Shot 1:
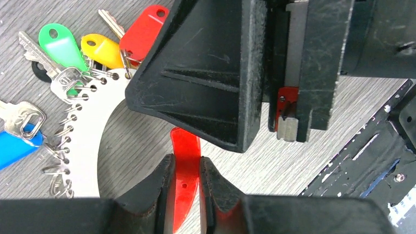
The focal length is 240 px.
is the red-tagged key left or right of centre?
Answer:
left
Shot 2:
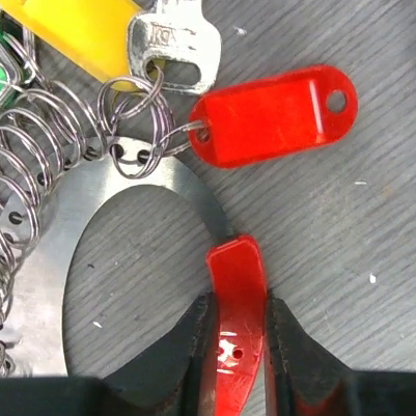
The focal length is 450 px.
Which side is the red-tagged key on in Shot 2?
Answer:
right
